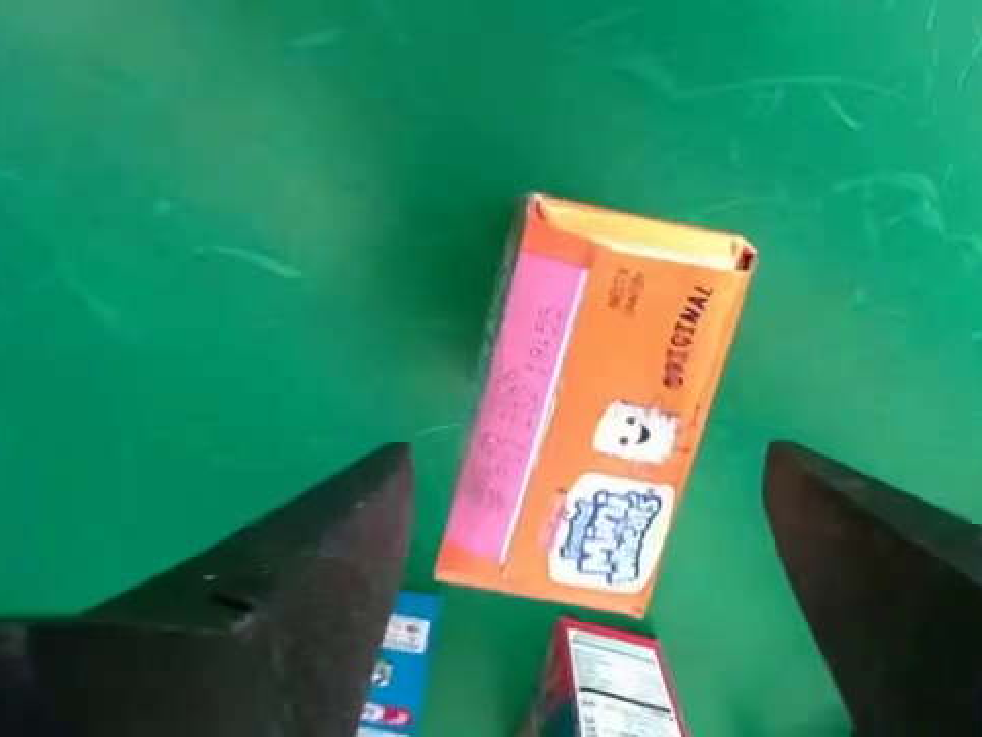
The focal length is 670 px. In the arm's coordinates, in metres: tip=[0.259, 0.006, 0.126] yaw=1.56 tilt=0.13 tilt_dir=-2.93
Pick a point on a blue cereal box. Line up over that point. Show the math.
Blue cereal box: pixel (397, 662)
Going straight down, the gripper lands at: (605, 462)
Error right in the image ≈ -0.060 m
Error up in the image ≈ -0.102 m
Image right, in the arm's axes = (cos(yaw), sin(yaw)) = (cos(1.56), sin(1.56)) = (0.011, 1.000)
Image up, in the arm's axes = (-sin(yaw), cos(yaw)) = (-1.000, 0.011)
Move = error right * image right + error up * image up = -0.060 * (0.011, 1.000) + (-0.102) * (-1.000, 0.011) = (0.101, -0.061) m
New position = tip + move = (0.259, 0.006) + (0.101, -0.061) = (0.360, -0.055) m
Distance to move = sqrt(0.101^2 + (-0.061)^2) = 0.118 m
Lined up before the move (within 0.02 m)? 0.118 >= 0.02, so no
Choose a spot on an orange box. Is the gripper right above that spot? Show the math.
Orange box: pixel (616, 308)
Going straight down, the gripper lands at: (605, 462)
Error right in the image ≈ 0.002 m
Error up in the image ≈ 0.027 m
Image right, in the arm's axes = (cos(yaw), sin(yaw)) = (cos(1.56), sin(1.56)) = (0.011, 1.000)
Image up, in the arm's axes = (-sin(yaw), cos(yaw)) = (-1.000, 0.011)
Move = error right * image right + error up * image up = 0.002 * (0.011, 1.000) + 0.027 * (-1.000, 0.011) = (-0.027, 0.002) m
New position = tip + move = (0.259, 0.006) + (-0.027, 0.002) = (0.232, 0.008) m
Distance to move = sqrt((-0.027)^2 + 0.002^2) = 0.027 m
Lined up (within 0.02 m)? 0.027 >= 0.02, so no
